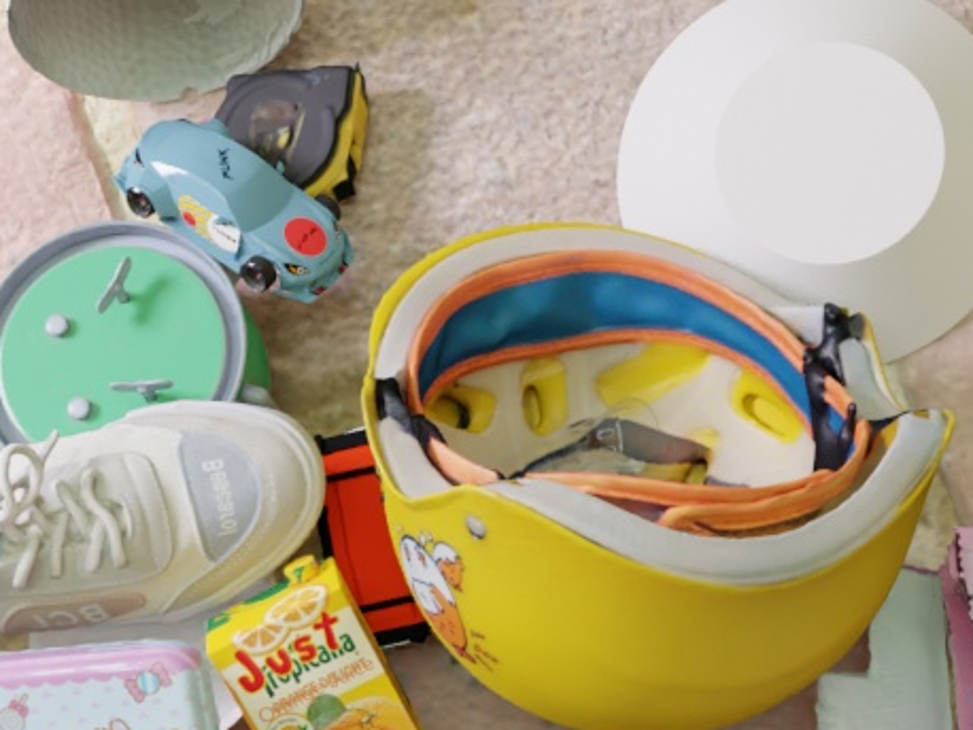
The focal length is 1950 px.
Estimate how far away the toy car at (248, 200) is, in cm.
83.8
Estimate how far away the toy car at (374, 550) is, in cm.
83.1
